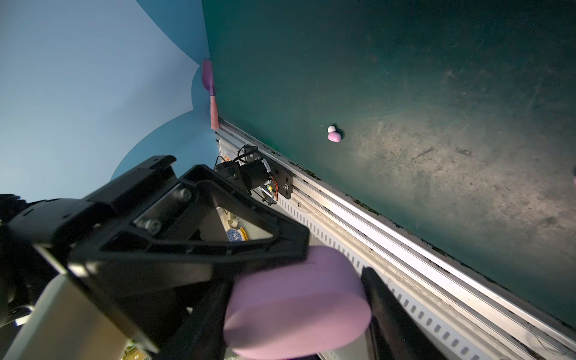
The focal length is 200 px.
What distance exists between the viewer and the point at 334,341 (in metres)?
0.084

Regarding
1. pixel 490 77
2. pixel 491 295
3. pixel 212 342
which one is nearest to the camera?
pixel 212 342

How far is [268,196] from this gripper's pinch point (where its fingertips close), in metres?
0.466

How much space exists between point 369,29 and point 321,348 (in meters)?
0.291

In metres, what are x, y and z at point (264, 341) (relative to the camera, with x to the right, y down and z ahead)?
(-0.010, 0.064, 0.080)

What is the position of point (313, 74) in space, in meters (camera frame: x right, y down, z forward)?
(0.040, -0.142, 0.328)

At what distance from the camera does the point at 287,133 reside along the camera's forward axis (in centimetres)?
42.3

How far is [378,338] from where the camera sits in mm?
80

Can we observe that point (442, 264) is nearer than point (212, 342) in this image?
No

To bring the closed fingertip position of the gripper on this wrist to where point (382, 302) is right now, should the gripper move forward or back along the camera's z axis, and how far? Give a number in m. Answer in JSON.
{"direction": "back", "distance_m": 0.021}

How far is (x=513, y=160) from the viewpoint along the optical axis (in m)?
0.187

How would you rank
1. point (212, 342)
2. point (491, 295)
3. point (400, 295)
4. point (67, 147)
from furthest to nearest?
point (67, 147), point (400, 295), point (491, 295), point (212, 342)

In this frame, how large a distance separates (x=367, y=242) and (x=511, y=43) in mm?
285

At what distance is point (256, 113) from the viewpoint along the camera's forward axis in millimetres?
490

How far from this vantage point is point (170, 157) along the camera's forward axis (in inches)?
5.06

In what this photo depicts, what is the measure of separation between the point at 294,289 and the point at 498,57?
245 millimetres

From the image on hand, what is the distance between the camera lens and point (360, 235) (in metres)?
0.357

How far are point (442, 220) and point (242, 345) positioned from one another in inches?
10.53

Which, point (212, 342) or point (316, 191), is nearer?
point (212, 342)

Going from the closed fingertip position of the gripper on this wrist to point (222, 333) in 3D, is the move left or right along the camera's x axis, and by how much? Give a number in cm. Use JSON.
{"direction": "left", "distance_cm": 2.7}

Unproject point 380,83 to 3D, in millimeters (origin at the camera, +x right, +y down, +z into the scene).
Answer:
(116, -99, 255)

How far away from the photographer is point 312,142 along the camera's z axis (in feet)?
1.229

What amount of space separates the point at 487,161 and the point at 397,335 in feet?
0.724

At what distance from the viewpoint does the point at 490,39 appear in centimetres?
17.5

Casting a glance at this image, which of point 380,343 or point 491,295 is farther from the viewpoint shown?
point 491,295

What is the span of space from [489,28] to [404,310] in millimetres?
231

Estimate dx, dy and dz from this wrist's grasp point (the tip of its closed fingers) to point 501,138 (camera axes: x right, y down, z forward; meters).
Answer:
(0.199, -0.076, 0.093)
